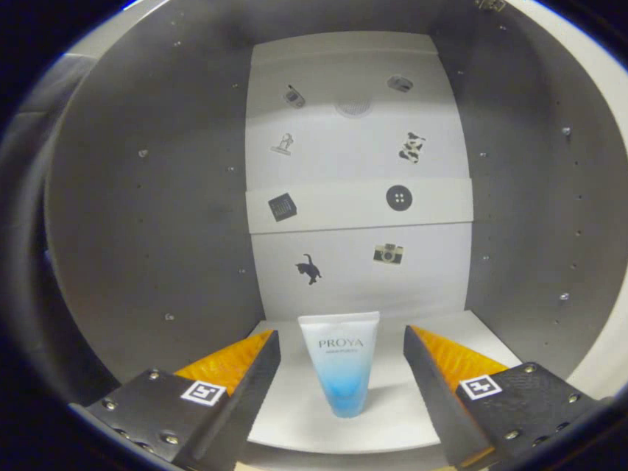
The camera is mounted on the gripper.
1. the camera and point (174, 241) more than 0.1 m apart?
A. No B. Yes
B
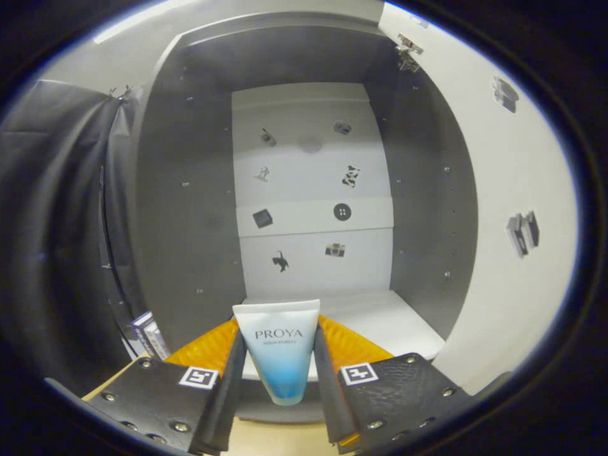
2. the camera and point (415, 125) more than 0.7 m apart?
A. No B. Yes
A
